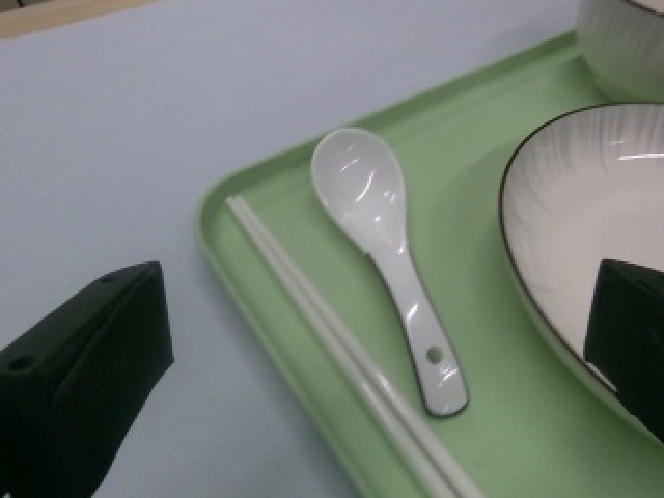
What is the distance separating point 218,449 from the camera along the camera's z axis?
6.05 inches

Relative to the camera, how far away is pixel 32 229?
8.15 inches

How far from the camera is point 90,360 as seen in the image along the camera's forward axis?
6.6 cm

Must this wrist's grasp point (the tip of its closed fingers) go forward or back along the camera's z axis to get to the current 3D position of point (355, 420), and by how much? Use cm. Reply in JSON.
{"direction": "forward", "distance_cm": 4.5}

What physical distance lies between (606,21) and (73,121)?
295 mm

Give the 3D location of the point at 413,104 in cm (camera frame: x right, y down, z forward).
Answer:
(4.7, -8.4, 26.1)

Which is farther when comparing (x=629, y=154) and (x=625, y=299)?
(x=629, y=154)

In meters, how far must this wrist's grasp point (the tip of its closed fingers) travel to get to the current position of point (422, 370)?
0.07

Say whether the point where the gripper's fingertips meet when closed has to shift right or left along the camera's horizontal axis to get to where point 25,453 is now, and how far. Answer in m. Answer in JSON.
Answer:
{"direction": "left", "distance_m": 0.049}

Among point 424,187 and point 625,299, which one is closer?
point 625,299

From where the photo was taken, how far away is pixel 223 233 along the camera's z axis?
0.21 metres

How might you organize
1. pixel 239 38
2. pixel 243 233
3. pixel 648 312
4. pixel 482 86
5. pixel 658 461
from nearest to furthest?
pixel 648 312 < pixel 658 461 < pixel 243 233 < pixel 482 86 < pixel 239 38

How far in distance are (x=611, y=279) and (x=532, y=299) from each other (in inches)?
2.95

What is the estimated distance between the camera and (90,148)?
9.51 inches

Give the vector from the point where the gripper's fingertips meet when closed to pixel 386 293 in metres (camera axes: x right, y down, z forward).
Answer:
(0.013, 0.011, 0.074)

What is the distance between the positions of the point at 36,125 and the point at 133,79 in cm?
6.3

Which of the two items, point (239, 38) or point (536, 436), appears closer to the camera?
point (536, 436)

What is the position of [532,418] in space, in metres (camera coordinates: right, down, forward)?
(0.072, 0.061, 0.161)

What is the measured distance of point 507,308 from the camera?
0.19m

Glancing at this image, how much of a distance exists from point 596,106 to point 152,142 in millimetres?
230

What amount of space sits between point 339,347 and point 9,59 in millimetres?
288

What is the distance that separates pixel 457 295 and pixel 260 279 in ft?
0.28

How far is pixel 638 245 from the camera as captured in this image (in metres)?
0.21

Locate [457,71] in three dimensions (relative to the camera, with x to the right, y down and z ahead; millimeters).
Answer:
(83, -118, 298)

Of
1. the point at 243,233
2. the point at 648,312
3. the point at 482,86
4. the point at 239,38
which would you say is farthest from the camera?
the point at 239,38

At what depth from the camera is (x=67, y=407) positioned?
0.06m

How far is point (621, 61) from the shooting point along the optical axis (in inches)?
9.42
